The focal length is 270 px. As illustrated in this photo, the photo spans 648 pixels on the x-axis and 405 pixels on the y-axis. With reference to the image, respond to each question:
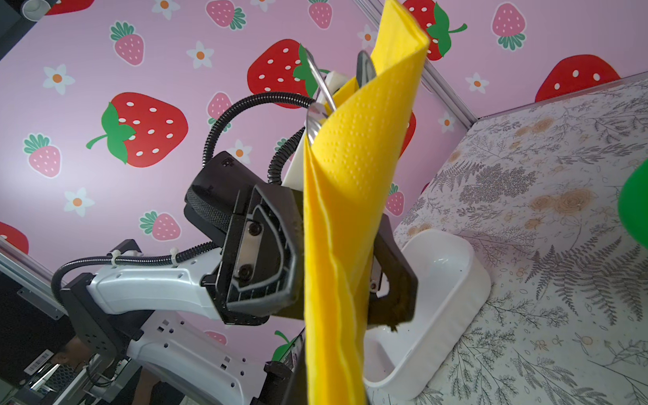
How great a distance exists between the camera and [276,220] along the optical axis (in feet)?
0.390

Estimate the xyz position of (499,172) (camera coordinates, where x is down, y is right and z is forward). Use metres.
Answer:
(-0.057, 0.358, 0.538)

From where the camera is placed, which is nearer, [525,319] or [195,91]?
[525,319]

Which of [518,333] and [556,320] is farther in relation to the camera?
[518,333]

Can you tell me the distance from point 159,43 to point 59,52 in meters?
0.209

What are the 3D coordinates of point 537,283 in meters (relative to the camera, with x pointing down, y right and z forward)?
(0.098, 0.276, 0.345)

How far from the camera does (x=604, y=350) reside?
0.258 meters

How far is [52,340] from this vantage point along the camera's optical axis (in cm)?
68.2

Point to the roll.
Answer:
[346, 190]

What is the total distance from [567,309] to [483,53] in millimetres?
551

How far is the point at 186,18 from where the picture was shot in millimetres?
642

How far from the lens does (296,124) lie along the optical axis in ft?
2.348

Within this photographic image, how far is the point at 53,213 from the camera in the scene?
2.061 ft

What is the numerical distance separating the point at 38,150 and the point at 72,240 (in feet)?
0.671

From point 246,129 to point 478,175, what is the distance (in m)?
0.570

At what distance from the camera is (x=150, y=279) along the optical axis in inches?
11.90

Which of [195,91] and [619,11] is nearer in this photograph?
[619,11]

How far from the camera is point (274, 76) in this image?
0.695 m

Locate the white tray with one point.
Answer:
(444, 288)
